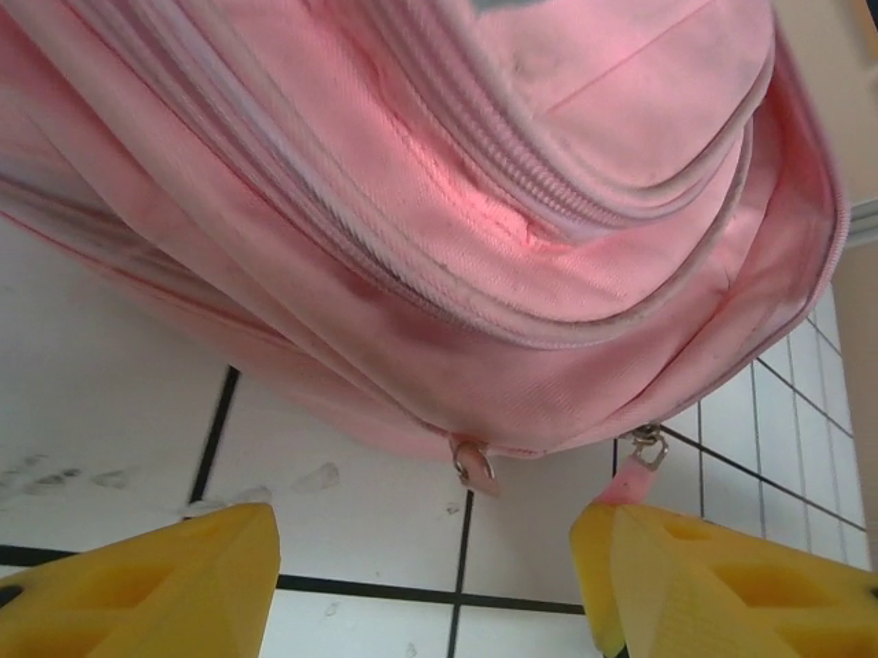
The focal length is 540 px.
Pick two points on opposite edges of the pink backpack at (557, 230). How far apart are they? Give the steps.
Real span ≈ 25.2 cm
Endpoints: (30, 230), (845, 230)
Apparent span = 845 - 30 = 815 px
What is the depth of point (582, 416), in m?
0.127
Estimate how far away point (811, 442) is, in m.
0.507
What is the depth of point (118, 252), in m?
0.127
